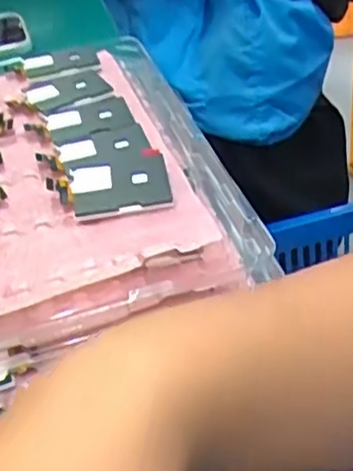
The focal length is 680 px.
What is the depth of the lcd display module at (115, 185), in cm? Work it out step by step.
Edges: (57, 189), (165, 164)
Actual span: about 5.3 cm
Span in the image = sqrt((165 - 57)^2 + (189 - 164)^2) = 111 px
Depth = focal length * actual span / span in the image = 680 * 5.3 / 111 = 32.5 cm
